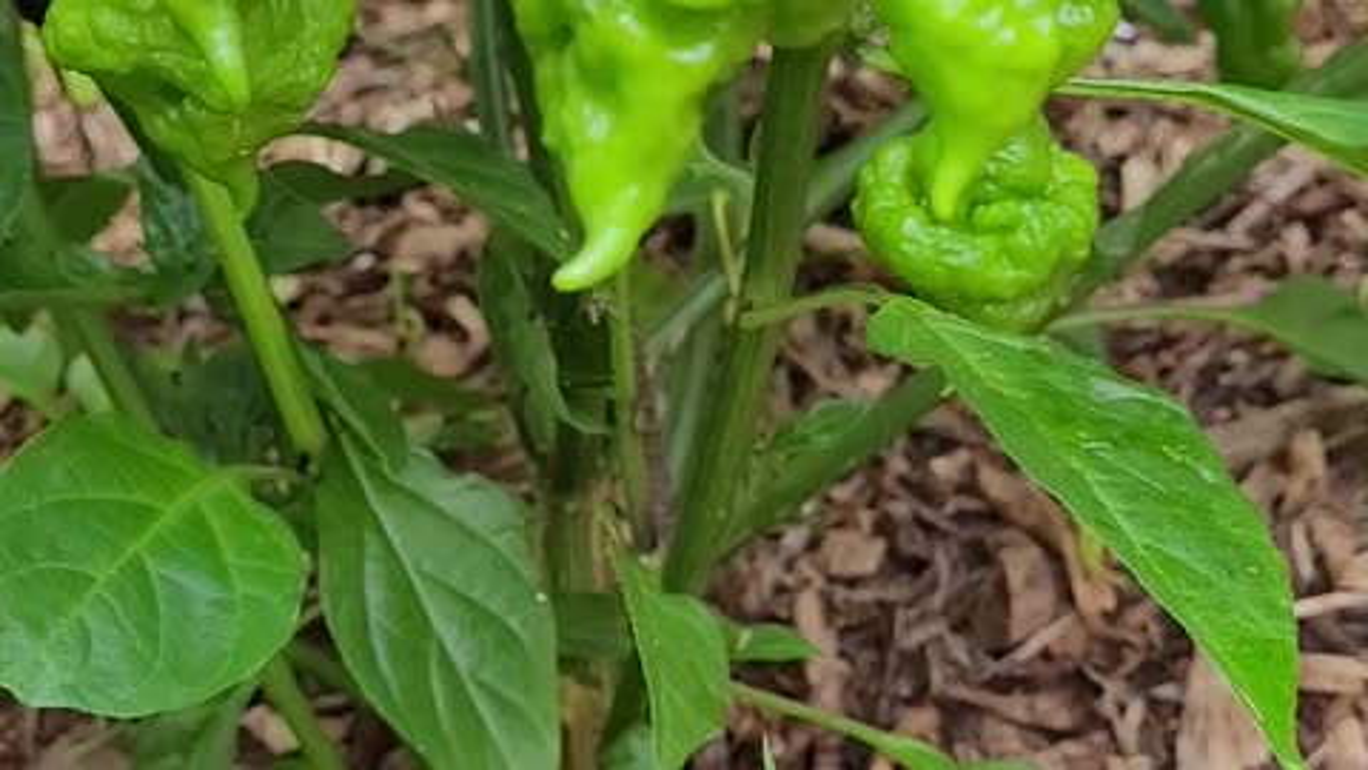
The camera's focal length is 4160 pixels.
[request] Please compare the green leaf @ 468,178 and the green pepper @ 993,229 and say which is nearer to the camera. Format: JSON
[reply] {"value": "green pepper"}
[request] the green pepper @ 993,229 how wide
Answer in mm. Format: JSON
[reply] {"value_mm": 38}
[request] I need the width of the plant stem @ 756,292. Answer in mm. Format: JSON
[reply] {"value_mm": 9}
